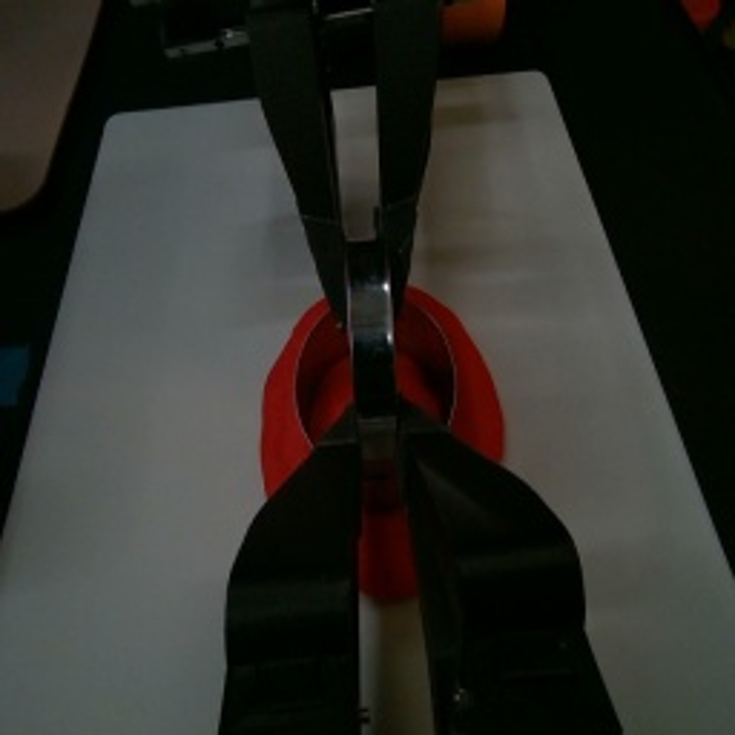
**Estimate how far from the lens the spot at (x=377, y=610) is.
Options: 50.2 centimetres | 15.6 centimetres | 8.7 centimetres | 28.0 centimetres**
15.6 centimetres

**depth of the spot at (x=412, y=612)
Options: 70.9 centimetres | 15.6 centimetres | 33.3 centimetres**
15.6 centimetres

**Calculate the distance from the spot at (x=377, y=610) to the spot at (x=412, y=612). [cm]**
1.2 centimetres

